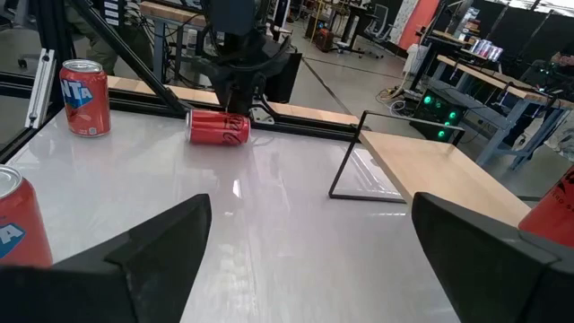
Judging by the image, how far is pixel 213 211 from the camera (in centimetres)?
45.0

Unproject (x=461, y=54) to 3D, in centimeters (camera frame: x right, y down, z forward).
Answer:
(200.4, -119.7, 328.7)

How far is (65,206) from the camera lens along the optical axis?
0.386 meters

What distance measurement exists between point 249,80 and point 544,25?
12.935 ft

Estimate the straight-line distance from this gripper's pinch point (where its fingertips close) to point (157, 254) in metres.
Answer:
0.057

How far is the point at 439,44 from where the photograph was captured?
11.371 ft

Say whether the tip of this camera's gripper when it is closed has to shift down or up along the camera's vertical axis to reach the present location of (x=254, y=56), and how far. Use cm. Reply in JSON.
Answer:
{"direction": "up", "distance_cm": 18.3}

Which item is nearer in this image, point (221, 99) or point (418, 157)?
point (418, 157)

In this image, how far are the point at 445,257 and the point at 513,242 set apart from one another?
0.025m

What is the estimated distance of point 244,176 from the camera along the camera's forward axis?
54.1 cm

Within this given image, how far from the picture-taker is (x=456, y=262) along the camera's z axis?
84 mm

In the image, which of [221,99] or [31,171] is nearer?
[31,171]

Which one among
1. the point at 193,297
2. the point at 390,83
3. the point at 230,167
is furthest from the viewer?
the point at 390,83

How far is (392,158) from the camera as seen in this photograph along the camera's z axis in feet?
1.388

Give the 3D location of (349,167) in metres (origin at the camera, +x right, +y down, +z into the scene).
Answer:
(0.146, 0.018, 0.669)

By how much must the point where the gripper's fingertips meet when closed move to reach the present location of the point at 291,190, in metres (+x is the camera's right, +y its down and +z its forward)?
(0.000, 0.039, 0.434)

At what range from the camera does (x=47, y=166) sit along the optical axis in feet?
1.439

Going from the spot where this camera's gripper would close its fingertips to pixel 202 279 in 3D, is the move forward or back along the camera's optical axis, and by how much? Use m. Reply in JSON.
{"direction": "forward", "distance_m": 0.241}

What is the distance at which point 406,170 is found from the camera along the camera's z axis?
1.321 ft

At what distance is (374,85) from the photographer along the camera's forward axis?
4444mm

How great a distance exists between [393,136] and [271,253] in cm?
27.6

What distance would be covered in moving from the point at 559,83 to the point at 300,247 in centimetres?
333.9

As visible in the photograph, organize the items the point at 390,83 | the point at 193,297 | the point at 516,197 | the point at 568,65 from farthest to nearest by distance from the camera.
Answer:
the point at 390,83 > the point at 568,65 > the point at 516,197 > the point at 193,297

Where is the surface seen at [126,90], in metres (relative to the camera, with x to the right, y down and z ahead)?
(-0.369, -0.160, 0.670)

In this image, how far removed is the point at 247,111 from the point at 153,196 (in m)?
0.264

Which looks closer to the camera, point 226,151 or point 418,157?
point 418,157

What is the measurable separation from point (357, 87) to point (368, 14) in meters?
1.838
